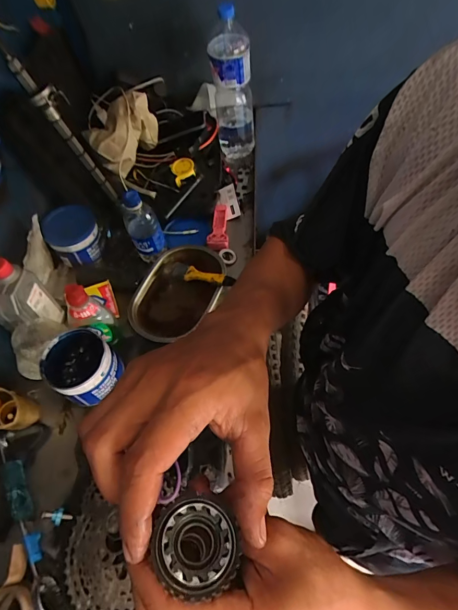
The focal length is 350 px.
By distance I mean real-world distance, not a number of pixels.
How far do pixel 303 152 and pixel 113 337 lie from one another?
33.71 inches

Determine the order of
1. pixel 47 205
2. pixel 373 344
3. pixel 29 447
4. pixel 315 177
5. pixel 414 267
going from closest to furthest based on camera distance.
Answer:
1. pixel 414 267
2. pixel 373 344
3. pixel 29 447
4. pixel 47 205
5. pixel 315 177

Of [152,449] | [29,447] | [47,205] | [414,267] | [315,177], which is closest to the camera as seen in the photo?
[152,449]

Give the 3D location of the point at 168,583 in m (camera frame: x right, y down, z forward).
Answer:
(-0.030, 0.138, 0.174)

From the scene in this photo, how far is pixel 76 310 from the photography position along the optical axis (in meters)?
0.558

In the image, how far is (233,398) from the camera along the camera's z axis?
211mm

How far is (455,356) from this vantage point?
0.731 ft

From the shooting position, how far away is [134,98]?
78.7 centimetres

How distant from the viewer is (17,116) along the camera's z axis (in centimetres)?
60.9

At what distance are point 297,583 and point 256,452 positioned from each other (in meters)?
0.070

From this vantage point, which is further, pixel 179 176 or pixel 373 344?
pixel 179 176

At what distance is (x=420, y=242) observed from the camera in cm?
23.6

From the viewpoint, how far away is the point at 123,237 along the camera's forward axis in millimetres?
794

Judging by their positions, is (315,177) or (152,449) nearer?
(152,449)

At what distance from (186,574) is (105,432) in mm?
82

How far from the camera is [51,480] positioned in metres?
0.558

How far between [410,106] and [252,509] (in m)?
0.288

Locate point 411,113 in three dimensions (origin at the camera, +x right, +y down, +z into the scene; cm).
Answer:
(13.0, -13.7, 25.1)

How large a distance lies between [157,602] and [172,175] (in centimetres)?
74.2

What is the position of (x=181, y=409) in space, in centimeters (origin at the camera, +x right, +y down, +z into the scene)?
(-2.6, 5.6, 18.9)

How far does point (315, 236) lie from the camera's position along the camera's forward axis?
0.365m

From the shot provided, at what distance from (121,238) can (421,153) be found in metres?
0.665

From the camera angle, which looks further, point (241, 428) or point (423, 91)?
point (423, 91)
